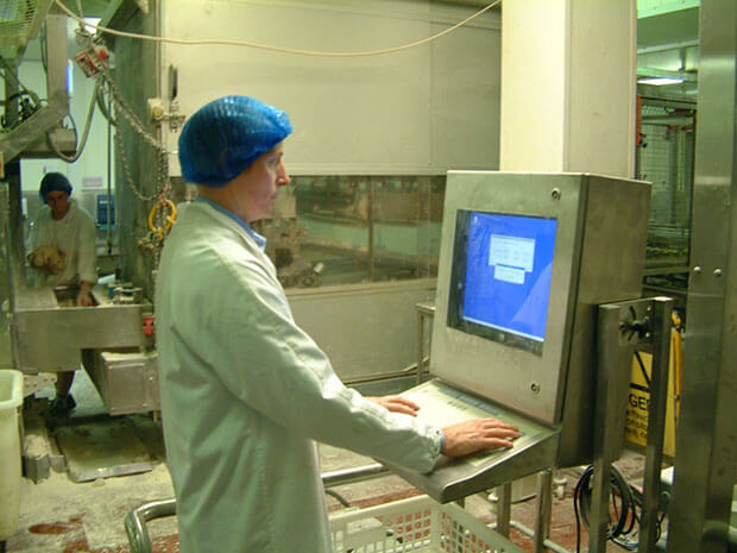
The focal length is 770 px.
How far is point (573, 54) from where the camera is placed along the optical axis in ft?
9.21

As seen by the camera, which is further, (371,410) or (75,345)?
(75,345)

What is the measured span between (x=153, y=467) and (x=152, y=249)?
106 cm

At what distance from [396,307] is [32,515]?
2094 millimetres

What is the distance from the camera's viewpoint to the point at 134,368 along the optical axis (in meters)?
3.64

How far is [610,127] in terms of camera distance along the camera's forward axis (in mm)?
2934

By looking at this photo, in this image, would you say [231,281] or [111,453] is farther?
[111,453]

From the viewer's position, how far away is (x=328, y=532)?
153 cm

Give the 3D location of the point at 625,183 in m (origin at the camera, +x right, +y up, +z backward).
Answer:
(0.53, 0.19, -1.58)

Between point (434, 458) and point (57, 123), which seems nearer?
point (434, 458)

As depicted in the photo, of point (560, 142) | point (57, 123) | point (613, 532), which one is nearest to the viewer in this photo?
point (613, 532)

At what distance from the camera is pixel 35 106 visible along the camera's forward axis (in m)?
3.94

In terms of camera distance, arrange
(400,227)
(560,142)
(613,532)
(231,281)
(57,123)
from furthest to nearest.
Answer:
(400,227) → (57,123) → (560,142) → (613,532) → (231,281)

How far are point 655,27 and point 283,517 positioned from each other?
4153 mm

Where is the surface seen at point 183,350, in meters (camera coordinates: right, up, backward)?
(-0.34, -0.14, -1.41)

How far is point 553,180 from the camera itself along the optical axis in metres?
1.56

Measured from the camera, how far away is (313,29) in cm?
393

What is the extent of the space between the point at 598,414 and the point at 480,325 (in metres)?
0.33

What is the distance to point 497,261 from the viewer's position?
171 cm

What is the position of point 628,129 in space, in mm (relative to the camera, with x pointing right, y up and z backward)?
(1009, 573, -2990)

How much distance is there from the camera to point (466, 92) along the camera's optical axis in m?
4.42

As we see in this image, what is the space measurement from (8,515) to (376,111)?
8.48 feet

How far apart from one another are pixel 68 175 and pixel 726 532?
6.52 m
